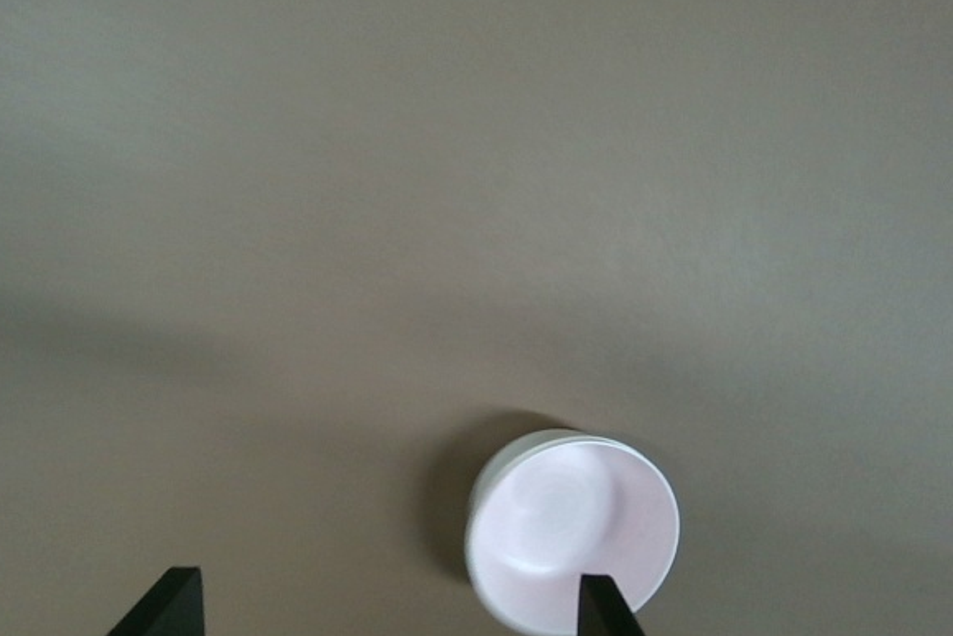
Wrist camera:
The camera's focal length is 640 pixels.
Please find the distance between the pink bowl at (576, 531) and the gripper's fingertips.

Around 24.4 centimetres.

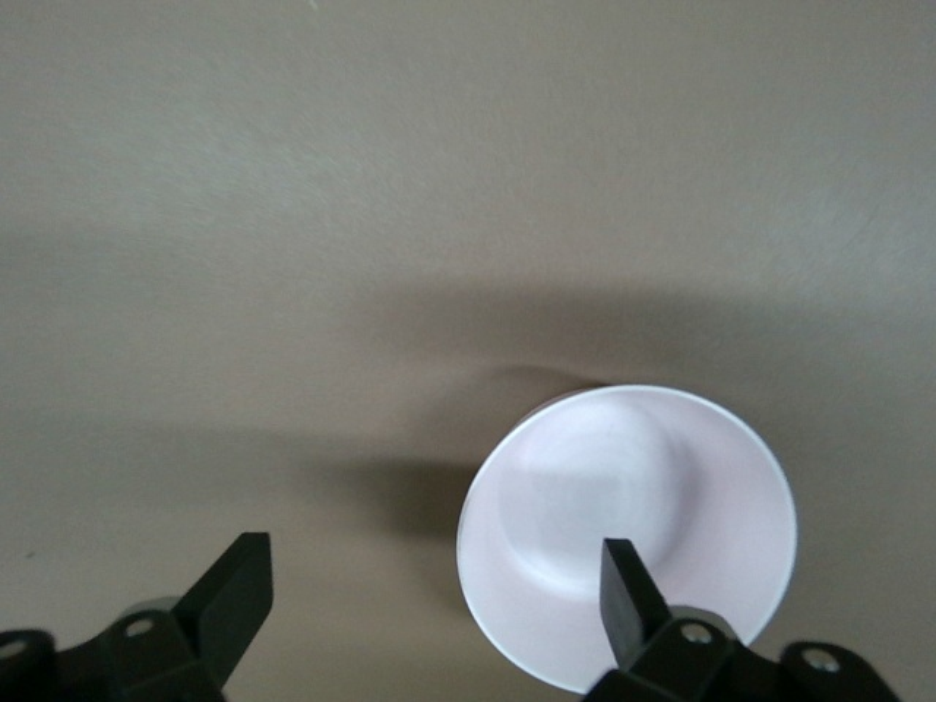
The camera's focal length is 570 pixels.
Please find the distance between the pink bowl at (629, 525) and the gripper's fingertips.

Around 11.2 centimetres.

